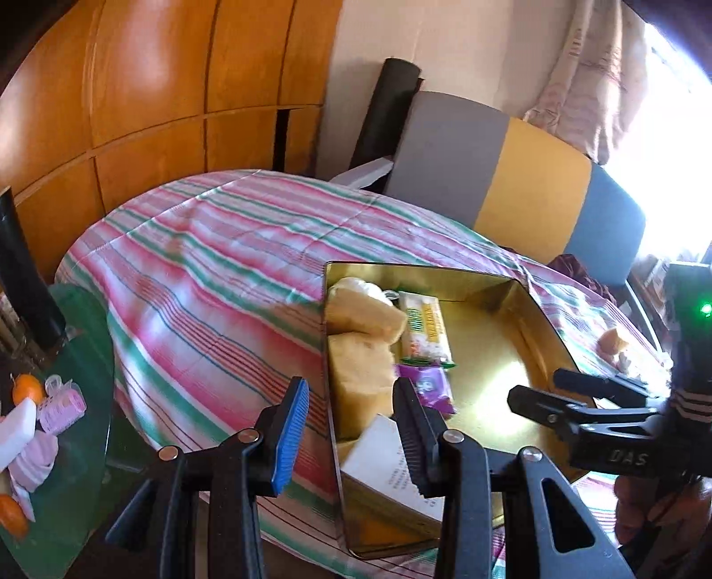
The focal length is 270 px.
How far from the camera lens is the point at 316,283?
0.349 m

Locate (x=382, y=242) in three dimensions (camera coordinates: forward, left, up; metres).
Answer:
(0.444, -0.054, 0.113)

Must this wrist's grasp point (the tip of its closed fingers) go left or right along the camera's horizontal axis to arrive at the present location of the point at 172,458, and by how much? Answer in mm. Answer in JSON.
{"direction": "left", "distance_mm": 51}

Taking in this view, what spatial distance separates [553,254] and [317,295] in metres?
0.992

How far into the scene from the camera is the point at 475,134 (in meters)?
0.783

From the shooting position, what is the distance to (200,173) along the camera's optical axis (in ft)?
2.377

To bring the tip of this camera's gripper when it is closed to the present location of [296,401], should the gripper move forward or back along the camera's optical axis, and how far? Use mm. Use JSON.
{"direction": "back", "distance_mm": 37}

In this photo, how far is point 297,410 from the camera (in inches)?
3.64

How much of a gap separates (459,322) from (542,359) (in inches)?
4.99

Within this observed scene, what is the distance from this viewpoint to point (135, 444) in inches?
6.87

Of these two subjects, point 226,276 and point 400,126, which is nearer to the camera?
point 226,276

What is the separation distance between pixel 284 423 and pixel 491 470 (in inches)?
2.59

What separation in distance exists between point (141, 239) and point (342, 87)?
4.147 feet

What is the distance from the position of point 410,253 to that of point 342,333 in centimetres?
24.9

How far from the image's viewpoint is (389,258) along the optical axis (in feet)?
1.358

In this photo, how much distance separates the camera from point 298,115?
39.06 inches

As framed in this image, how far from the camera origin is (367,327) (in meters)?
0.239

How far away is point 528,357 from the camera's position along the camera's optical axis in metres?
0.302

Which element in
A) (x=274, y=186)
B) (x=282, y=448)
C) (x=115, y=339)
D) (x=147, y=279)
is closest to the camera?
(x=282, y=448)

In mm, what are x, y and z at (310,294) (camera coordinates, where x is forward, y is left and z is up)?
(333, 49, 20)

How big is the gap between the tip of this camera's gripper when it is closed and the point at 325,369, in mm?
72

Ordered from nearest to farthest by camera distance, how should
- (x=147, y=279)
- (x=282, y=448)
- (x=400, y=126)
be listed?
(x=282, y=448) → (x=147, y=279) → (x=400, y=126)

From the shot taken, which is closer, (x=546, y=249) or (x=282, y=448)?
(x=282, y=448)

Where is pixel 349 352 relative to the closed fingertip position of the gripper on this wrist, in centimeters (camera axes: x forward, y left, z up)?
(9.0, 0.0, 0.0)

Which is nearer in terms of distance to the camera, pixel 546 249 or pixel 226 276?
pixel 226 276

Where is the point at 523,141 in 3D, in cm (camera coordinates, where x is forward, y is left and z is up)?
(71.6, -64.5, 62.7)

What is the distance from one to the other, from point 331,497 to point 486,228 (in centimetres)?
102.3
